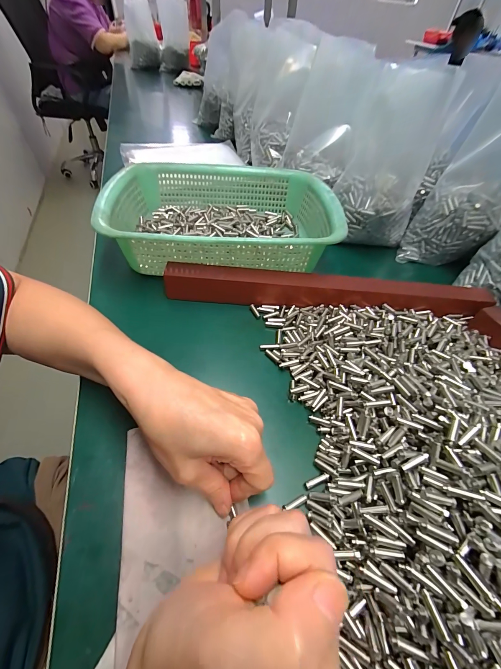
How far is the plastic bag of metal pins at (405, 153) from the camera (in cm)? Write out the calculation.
Edges: (421, 61), (352, 243)
Real size ≈ 27.9 cm
Apparent size = √((421 - 352)² + (243 - 61)²) = 195 px
Focal length ≈ 280 px
Depth = focal length × real size / apparent size = 280 × 27.9 / 195 = 40.1 cm
